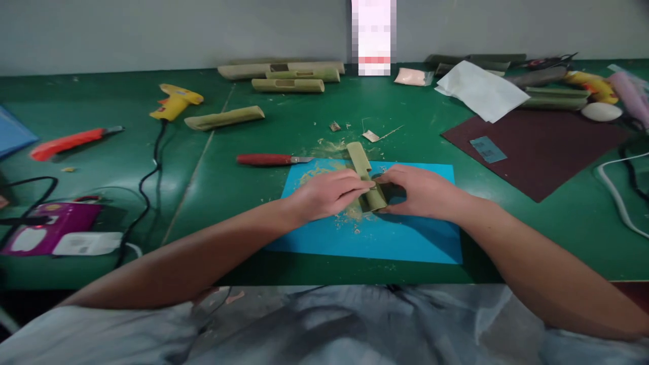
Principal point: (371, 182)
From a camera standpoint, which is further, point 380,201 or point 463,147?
point 463,147

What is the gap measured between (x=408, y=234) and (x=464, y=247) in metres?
0.088

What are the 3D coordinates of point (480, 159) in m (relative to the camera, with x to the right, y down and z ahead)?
(0.204, -0.057, 0.302)

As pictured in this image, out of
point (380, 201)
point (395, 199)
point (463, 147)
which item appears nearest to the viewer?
point (380, 201)

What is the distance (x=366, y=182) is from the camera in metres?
0.238

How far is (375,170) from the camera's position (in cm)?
29.6

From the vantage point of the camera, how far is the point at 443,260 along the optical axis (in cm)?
23.5

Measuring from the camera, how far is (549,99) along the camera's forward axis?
341mm

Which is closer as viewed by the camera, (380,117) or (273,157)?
(273,157)

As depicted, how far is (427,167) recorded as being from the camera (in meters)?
0.291

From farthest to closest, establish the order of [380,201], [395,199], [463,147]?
[463,147], [395,199], [380,201]

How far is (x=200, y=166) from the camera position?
12.14 inches

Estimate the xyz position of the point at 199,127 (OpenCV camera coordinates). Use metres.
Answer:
(-0.341, -0.144, 0.319)

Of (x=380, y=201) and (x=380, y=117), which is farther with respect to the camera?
(x=380, y=117)

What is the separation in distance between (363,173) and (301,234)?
161 millimetres

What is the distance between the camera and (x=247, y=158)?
0.287 meters

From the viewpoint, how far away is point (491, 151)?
0.306 meters

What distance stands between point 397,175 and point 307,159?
17.5cm

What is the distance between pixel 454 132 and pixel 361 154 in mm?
200

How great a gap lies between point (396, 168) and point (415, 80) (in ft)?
1.019

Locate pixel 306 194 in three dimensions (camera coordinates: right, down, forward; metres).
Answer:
(-0.082, 0.021, 0.199)

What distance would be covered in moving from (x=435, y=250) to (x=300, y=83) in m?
0.501

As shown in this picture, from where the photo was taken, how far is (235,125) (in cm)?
34.5
